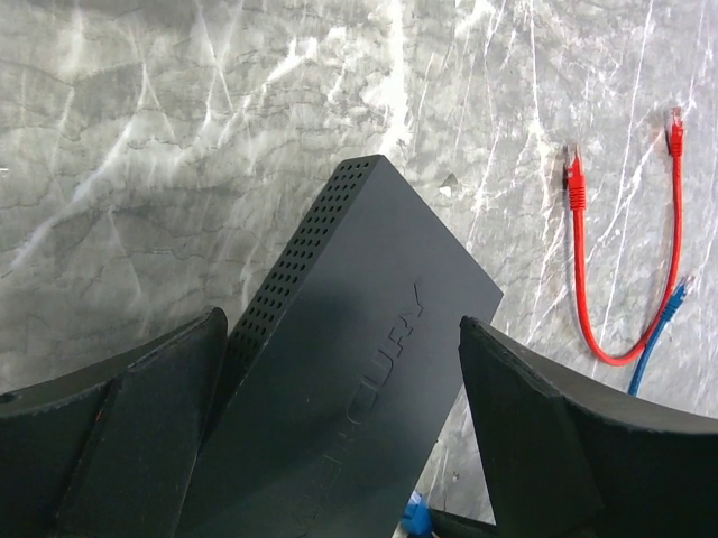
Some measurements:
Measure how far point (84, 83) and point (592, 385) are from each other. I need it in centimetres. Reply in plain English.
approx 15.0 cm

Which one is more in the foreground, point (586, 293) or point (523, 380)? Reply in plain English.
Point (523, 380) is nearer the lens.

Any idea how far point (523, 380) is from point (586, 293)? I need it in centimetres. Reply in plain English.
Best guess: 26.1 cm.

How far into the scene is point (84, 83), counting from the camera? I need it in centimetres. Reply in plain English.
Close to 12.3 cm.

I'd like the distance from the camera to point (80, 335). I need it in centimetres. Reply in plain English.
It's roughly 12.8 cm from the lens.

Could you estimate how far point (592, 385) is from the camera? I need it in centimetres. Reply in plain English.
Approximately 8.8 cm.

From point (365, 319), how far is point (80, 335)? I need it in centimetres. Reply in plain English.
Roughly 8.7 cm in a straight line.

